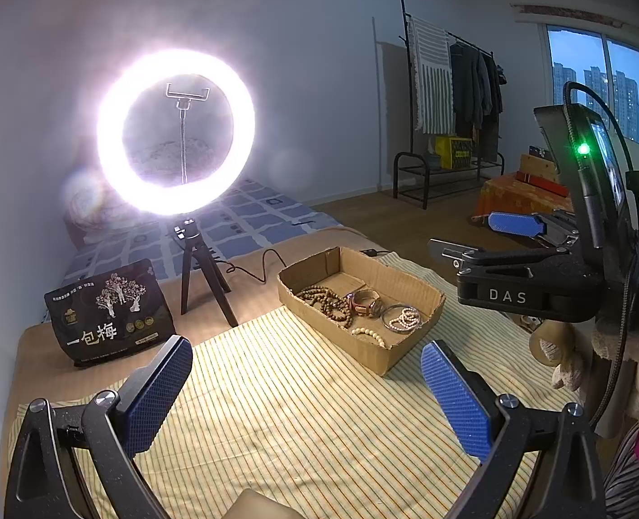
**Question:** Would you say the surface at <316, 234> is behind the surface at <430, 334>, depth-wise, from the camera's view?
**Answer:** yes

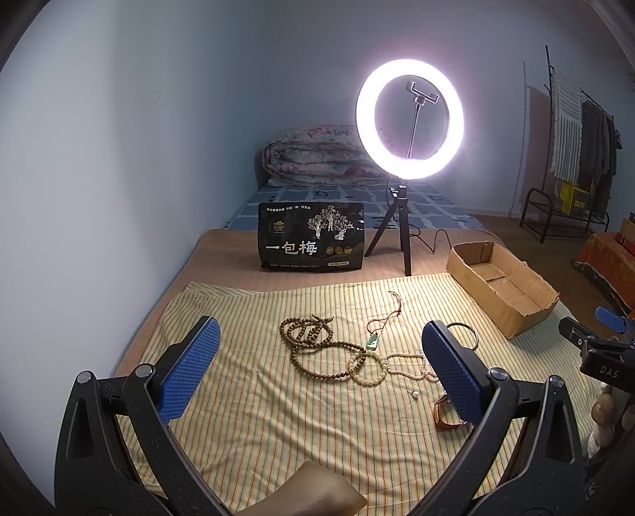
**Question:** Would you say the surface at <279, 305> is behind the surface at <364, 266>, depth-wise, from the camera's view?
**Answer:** no

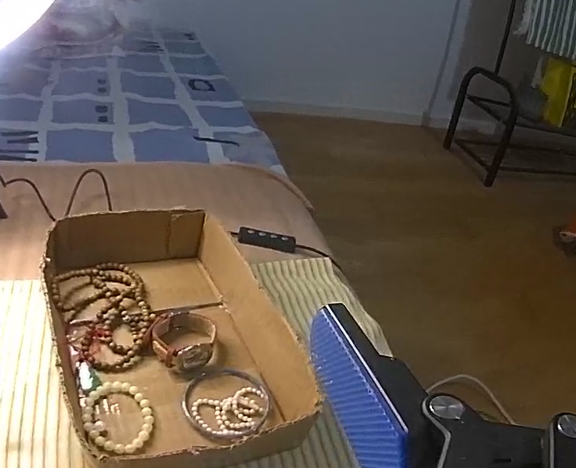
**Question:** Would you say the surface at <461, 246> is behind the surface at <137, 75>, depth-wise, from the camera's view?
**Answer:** yes

